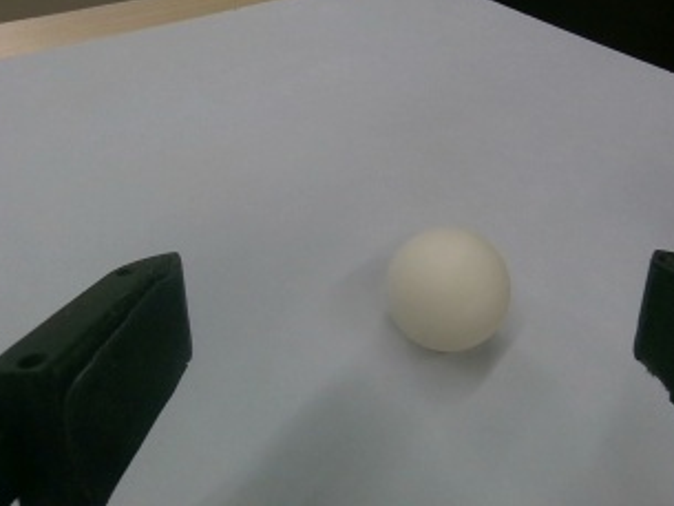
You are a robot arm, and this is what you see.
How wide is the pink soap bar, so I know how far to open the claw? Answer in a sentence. The camera can't see the pink soap bar from here.
Would the ball make it through a 2 in-wide passage? yes
